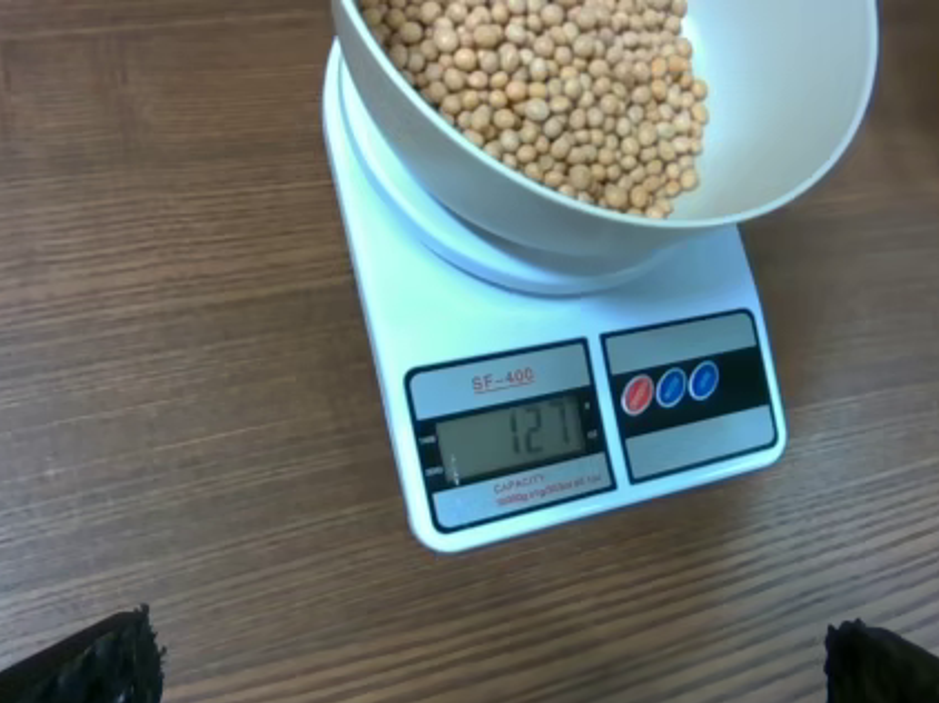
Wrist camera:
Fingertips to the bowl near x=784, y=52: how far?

Approx. 23 cm

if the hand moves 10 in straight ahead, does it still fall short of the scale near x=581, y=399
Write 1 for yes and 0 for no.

0

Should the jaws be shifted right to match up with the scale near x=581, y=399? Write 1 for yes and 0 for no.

1

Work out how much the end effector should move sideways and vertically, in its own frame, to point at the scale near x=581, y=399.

3 cm right, 4 cm down

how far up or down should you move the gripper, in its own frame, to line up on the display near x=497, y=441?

5 cm down

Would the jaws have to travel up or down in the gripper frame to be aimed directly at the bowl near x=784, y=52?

Up

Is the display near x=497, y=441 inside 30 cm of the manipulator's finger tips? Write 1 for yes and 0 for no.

1

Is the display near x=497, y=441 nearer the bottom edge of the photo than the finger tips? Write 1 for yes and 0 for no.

0

